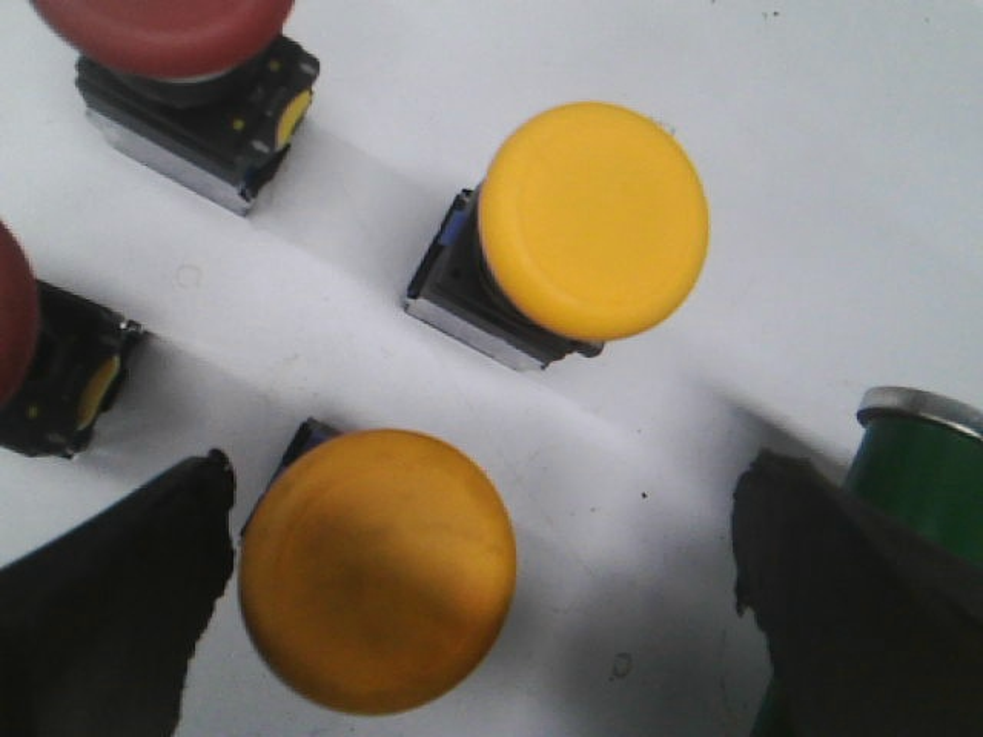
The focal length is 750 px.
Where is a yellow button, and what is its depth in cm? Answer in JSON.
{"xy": [377, 570], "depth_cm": 10.4}
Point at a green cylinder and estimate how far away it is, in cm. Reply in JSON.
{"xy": [914, 478], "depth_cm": 13.7}
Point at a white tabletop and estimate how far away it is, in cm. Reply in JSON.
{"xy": [860, 138], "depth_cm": 22.7}
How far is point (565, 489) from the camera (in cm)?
19.0
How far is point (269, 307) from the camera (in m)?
0.177
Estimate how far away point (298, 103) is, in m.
0.149
